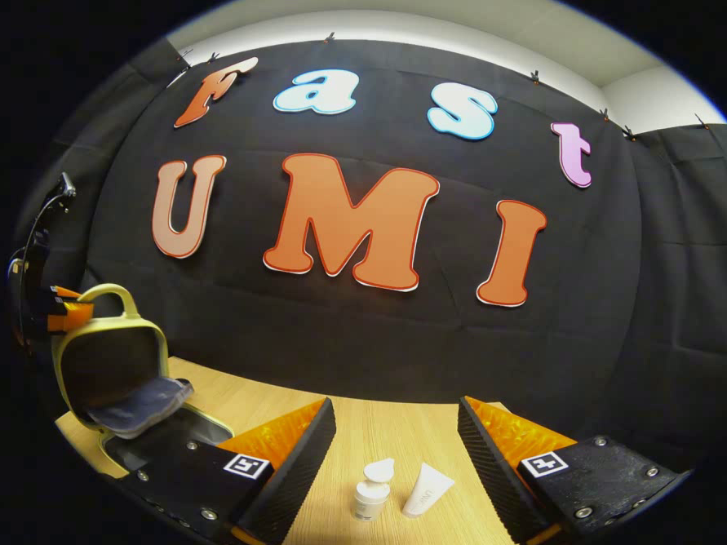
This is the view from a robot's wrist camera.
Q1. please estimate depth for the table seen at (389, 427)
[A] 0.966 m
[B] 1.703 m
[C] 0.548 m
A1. [C] 0.548 m

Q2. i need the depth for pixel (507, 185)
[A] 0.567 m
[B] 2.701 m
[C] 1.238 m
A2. [A] 0.567 m

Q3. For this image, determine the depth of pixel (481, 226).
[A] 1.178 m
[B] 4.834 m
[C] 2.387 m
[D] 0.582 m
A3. [D] 0.582 m

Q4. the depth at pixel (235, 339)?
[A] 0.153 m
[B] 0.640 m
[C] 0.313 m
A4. [B] 0.640 m

